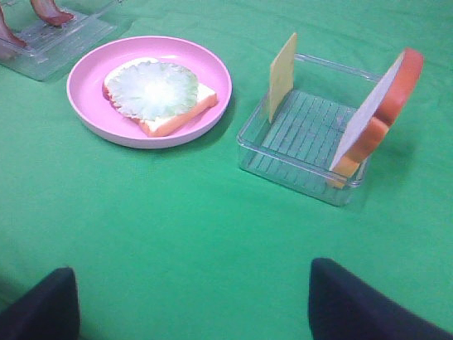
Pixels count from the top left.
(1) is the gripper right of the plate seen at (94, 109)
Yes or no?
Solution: Yes.
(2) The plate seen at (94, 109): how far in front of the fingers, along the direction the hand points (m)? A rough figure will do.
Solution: Along the tool axis, the plate seen at (94, 109) sits beyond the tool tip by 0.42 m.
